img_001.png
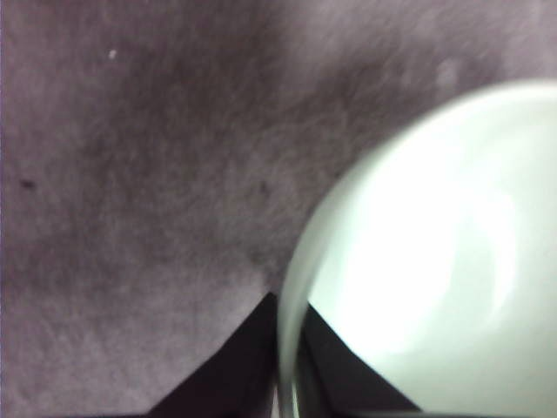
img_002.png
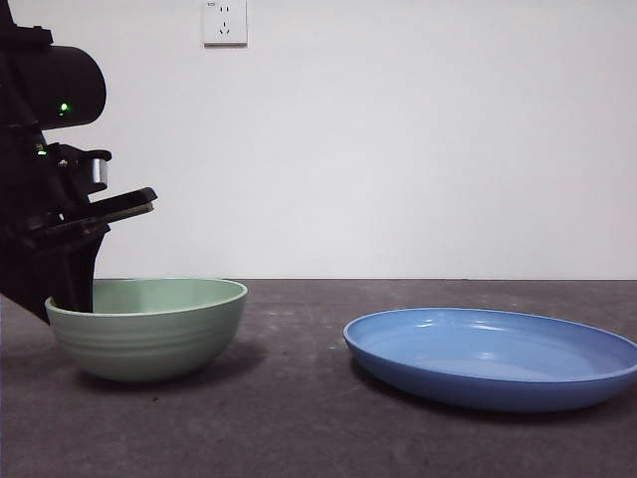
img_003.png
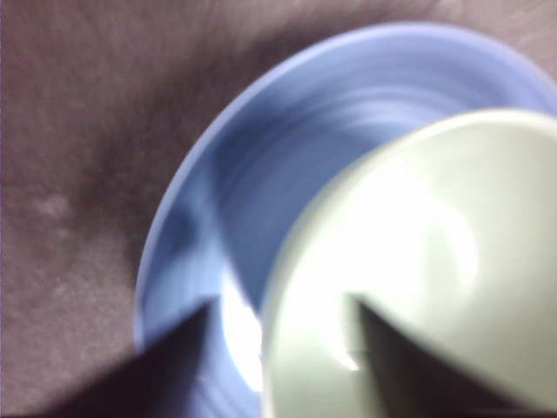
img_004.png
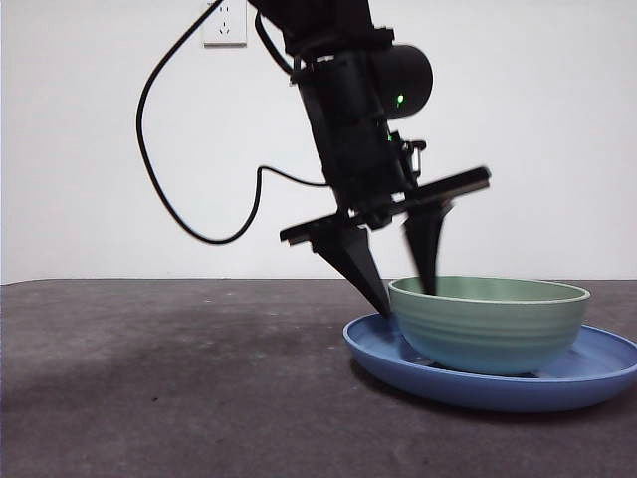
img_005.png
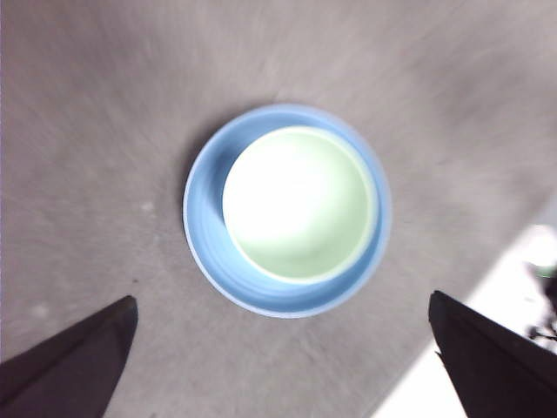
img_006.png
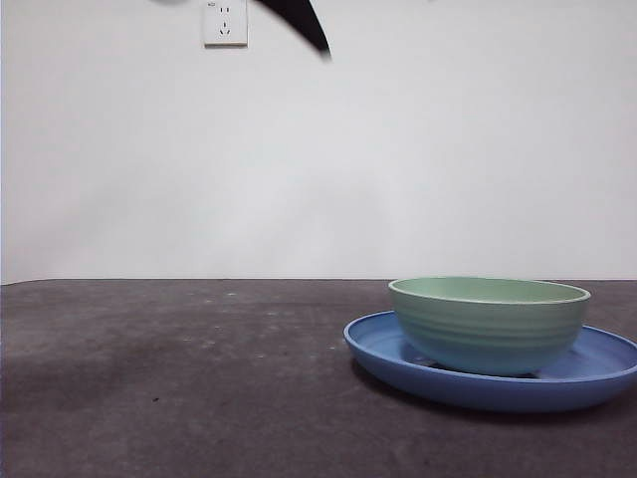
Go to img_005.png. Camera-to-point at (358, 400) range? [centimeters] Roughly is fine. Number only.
40
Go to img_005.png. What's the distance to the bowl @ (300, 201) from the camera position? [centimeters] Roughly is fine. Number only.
40
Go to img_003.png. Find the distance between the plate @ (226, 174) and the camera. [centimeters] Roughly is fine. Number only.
14
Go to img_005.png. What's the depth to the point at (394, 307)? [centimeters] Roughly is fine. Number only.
42
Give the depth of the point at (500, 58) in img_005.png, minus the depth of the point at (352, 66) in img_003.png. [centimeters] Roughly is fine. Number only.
33
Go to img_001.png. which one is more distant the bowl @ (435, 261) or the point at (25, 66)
bowl @ (435, 261)
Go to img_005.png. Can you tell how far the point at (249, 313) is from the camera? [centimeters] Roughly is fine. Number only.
38
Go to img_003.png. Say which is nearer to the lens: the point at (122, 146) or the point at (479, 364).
point at (122, 146)
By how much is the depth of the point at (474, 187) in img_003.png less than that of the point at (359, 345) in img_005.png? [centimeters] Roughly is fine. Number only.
25
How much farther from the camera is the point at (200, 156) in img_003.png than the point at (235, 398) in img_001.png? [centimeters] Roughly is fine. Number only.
6
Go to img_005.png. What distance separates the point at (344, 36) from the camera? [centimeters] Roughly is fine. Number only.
43
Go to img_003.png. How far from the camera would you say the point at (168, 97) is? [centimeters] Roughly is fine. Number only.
14
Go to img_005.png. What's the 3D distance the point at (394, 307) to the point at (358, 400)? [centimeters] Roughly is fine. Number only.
10
